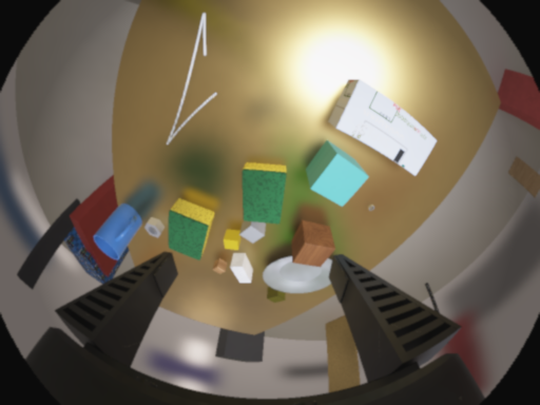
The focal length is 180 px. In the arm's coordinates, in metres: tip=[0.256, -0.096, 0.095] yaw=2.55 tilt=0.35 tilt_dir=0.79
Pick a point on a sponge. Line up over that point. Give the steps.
Sponge: at (263, 192)
Spot straight below the gripper: (269, 150)
Gap right in the picture ≈ -0.007 m
Gap up in the picture ≈ -0.052 m
Picture right, in the arm's axes = (cos(yaw), sin(yaw)) = (cos(2.55), sin(2.55)) = (-0.830, 0.558)
Picture up, in the arm's axes = (-sin(yaw), cos(yaw)) = (-0.558, -0.830)
Move = gap right · picture right + gap up · picture up = -0.007 · (-0.830, 0.558) + (-0.052) · (-0.558, -0.830) = (0.035, 0.039) m
Target = tip + move = (0.256, -0.096) + (0.035, 0.039) = (0.291, -0.057) m
Length of the move = √(0.035² + 0.039²) = 0.052 m
Lined up to begin with (within 0.02 m)? 0.052 ≥ 0.02, so no
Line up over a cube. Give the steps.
Cube: at (334, 174)
Spot straight below the gripper: (269, 150)
Gap right in the picture ≈ 0.078 m
Gap up in the picture ≈ -0.005 m
Picture right, in the arm's axes = (cos(yaw), sin(yaw)) = (cos(2.55), sin(2.55)) = (-0.830, 0.558)
Picture up, in the arm's axes = (-sin(yaw), cos(yaw)) = (-0.558, -0.830)
Move = gap right · picture right + gap up · picture up = 0.078 · (-0.830, 0.558) + (-0.005) · (-0.558, -0.830) = (-0.062, 0.048) m
Target = tip + move = (0.256, -0.096) + (-0.062, 0.048) = (0.194, -0.048) m
Length of the move = √((-0.062)² + 0.048²) = 0.078 m
Lined up to begin with (within 0.02 m)? 0.078 ≥ 0.02, so no
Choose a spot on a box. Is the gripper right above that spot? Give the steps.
Box: at (382, 124)
Spot straight below the gripper: (269, 150)
Gap right in the picture ≈ 0.133 m
Gap up in the picture ≈ 0.058 m
Picture right, in the arm's axes = (cos(yaw), sin(yaw)) = (cos(2.55), sin(2.55)) = (-0.830, 0.558)
Picture up, in the arm's axes = (-sin(yaw), cos(yaw)) = (-0.558, -0.830)
Move = gap right · picture right + gap up · picture up = 0.133 · (-0.830, 0.558) + 0.058 · (-0.558, -0.830) = (-0.143, 0.026) m
Target = tip + move = (0.256, -0.096) + (-0.143, 0.026) = (0.113, -0.070) m
Length of the move = √((-0.143)² + 0.026²) = 0.145 m
Lined up (within 0.02 m)? 0.145 ≥ 0.02, so no
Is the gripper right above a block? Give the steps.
Block: at (252, 230)
Spot straight below the gripper: (269, 150)
Gap right in the picture ≈ -0.026 m
Gap up in the picture ≈ -0.124 m
Picture right, in the arm's axes = (cos(yaw), sin(yaw)) = (cos(2.55), sin(2.55)) = (-0.830, 0.558)
Picture up, in the arm's axes = (-sin(yaw), cos(yaw)) = (-0.558, -0.830)
Move = gap right · picture right + gap up · picture up = -0.026 · (-0.830, 0.558) + (-0.124) · (-0.558, -0.830) = (0.091, 0.088) m
Target = tip + move = (0.256, -0.096) + (0.091, 0.088) = (0.347, -0.008) m
Length of the move = √(0.091² + 0.088²) = 0.127 m
Lined up (within 0.02 m)? 0.127 ≥ 0.02, so no
